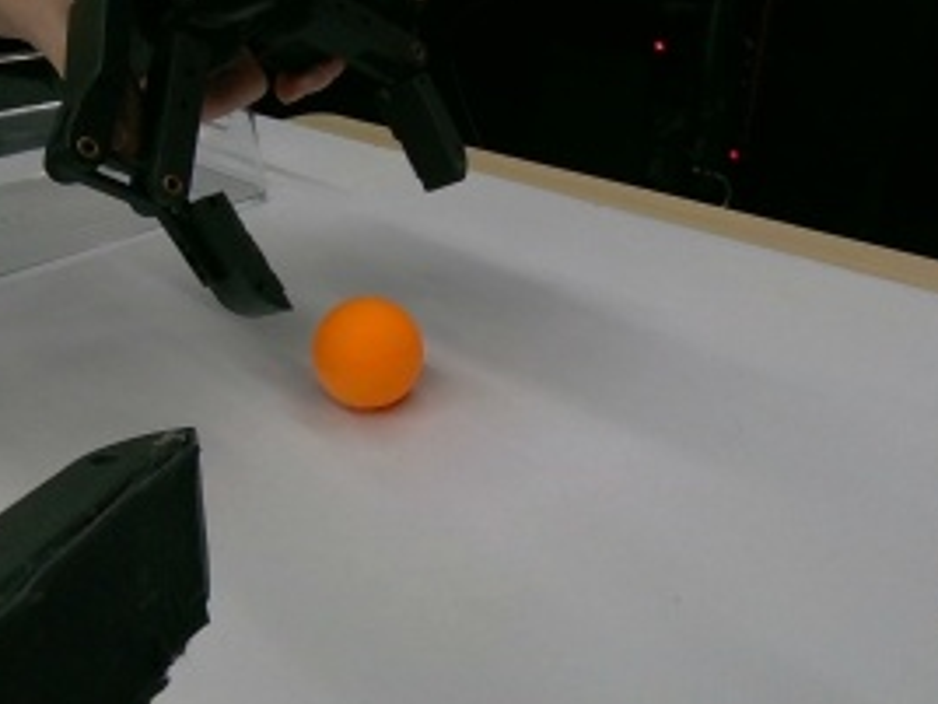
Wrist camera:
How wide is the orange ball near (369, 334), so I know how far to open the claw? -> Approximately 3.7 centimetres
